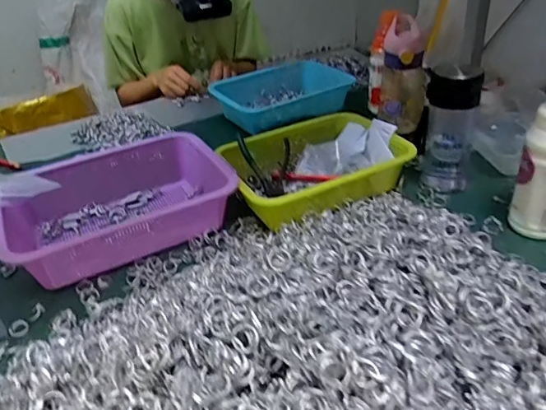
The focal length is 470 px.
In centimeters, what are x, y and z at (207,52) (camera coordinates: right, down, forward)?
(-17.6, -41.0, 126.5)

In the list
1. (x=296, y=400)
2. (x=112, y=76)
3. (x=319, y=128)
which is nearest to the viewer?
(x=296, y=400)

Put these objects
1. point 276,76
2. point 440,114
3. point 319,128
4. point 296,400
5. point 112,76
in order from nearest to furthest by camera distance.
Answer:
1. point 296,400
2. point 440,114
3. point 319,128
4. point 276,76
5. point 112,76

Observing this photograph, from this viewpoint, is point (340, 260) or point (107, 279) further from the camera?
point (107, 279)

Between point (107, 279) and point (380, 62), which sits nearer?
point (107, 279)

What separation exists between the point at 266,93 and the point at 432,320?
76.3 cm

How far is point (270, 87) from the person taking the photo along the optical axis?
1070 millimetres

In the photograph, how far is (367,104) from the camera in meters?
1.045

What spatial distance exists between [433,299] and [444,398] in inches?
3.32

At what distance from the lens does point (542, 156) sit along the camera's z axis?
55.5 centimetres

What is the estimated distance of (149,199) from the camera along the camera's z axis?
74.8 cm

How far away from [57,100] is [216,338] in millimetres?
1382

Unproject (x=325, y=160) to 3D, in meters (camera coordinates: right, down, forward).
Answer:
(0.082, -0.069, 0.736)

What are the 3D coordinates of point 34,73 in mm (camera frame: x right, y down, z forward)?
(-840, -461, 1656)

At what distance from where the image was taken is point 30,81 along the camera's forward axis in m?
1.665

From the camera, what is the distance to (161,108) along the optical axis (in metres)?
1.100

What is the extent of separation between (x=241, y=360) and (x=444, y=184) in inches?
19.19

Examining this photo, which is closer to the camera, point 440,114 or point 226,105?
point 440,114

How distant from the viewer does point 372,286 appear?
16.12 inches

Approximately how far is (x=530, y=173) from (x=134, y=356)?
0.498m

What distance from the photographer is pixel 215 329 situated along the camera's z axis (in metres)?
0.380

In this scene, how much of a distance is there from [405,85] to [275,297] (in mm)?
640

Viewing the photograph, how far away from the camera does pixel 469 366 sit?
37.0cm
